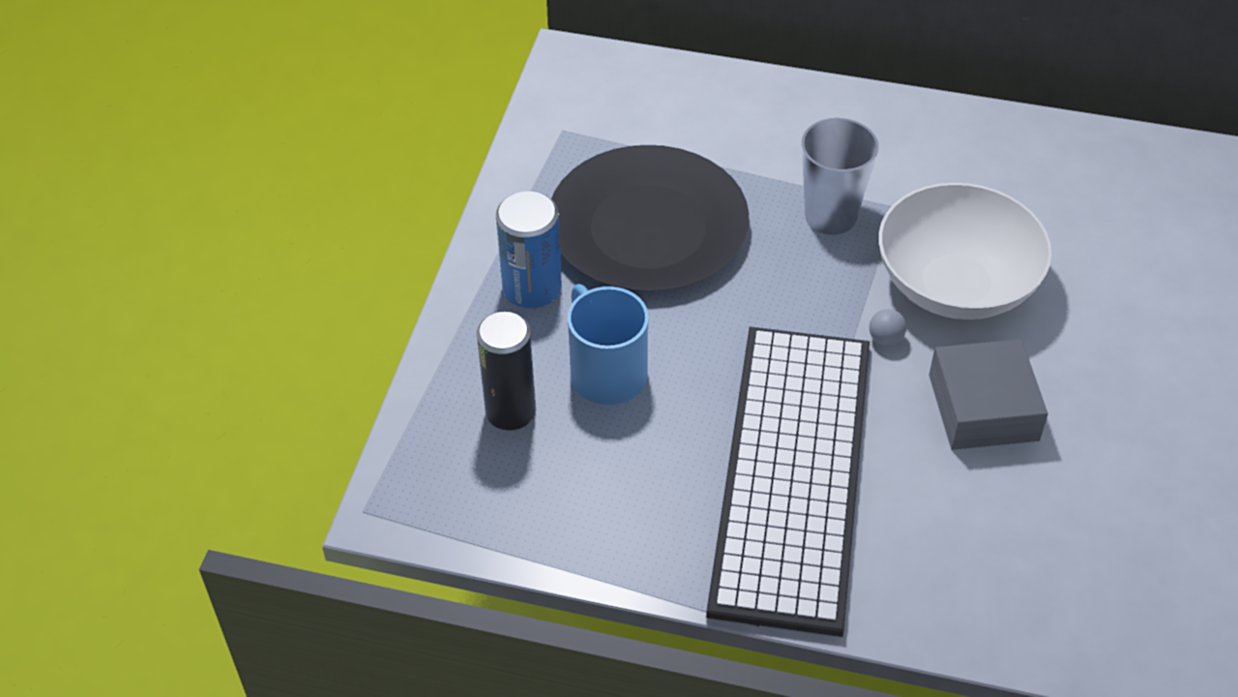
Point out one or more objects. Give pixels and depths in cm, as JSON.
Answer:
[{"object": "can", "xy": [507, 371], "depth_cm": 165.1}, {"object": "bowl", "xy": [963, 250], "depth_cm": 188.2}]

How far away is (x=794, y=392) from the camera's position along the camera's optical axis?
5.705 ft

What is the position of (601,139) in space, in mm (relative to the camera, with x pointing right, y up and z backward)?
(-21, 250, -2006)

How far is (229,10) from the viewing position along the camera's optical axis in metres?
3.387

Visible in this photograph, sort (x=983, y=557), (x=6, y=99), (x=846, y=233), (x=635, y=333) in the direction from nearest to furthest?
(x=983, y=557), (x=635, y=333), (x=846, y=233), (x=6, y=99)

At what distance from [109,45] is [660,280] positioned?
1.889m

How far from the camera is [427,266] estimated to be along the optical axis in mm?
2938

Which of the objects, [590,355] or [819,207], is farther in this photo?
[819,207]

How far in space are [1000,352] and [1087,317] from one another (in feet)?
0.503

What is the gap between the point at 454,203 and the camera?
3.035 m

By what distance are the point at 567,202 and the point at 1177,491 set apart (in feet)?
2.402

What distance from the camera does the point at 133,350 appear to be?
9.254 feet

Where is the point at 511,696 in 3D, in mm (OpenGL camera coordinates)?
(-91, -293, -1409)

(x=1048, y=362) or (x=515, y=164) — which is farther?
(x=515, y=164)

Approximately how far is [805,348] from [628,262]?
0.759 ft

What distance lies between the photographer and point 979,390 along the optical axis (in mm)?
1701

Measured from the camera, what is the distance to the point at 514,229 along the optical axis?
174.5 centimetres

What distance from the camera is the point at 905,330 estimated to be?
1784 mm
